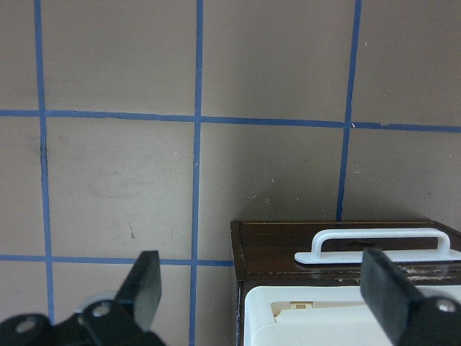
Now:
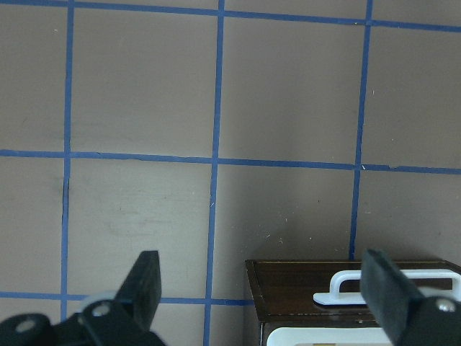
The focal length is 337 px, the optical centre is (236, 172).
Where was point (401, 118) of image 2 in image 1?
[395, 73]
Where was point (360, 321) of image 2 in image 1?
[340, 279]
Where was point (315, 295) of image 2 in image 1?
[296, 254]
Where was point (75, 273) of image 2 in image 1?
[59, 235]
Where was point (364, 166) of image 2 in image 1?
[353, 123]
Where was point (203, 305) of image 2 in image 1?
[189, 266]
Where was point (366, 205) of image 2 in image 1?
[355, 164]
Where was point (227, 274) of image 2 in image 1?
[213, 235]
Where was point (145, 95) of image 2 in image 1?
[121, 48]
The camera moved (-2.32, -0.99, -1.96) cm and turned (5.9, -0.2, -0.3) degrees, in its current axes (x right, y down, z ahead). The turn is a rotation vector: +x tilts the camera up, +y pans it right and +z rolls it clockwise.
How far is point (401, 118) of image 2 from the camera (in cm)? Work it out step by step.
In image 1: (395, 73)
Lens distortion: small
Corrected for the turn = (395, 73) rotated by (-5.9, 0.2, 0.3) degrees = (393, 110)
Parallax in x = 393 - 401 = -8 px, too small to triangulate
Depth ~ 56.8 cm
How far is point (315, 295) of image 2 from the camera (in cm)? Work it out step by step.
In image 1: (296, 254)
Lens distortion: small
Corrected for the turn = (296, 254) rotated by (-5.9, 0.2, 0.3) degrees = (299, 292)
Parallax in x = 299 - 315 = -16 px
Pixels from centre = 299 - 236 = 63 px
Depth = (focal length * move right - pixels from centre * move ahead) / parallax = (337 * (-2.32) - 63 * (-1.96)) / (-16) = (-781.84 - (-123.48)) / (-16) = -658.36 / (-16) = 41.1 cm
